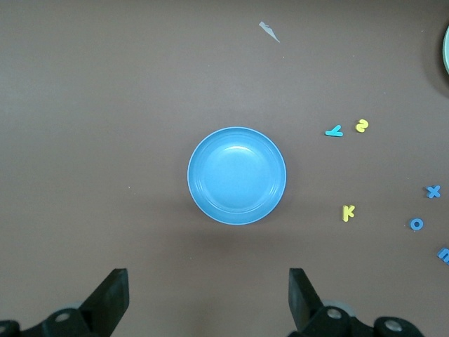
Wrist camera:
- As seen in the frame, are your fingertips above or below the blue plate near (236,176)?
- Below.
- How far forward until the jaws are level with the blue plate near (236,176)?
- 40.0 cm.
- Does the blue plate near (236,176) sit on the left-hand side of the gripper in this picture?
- No.
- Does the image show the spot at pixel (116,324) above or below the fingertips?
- Below.
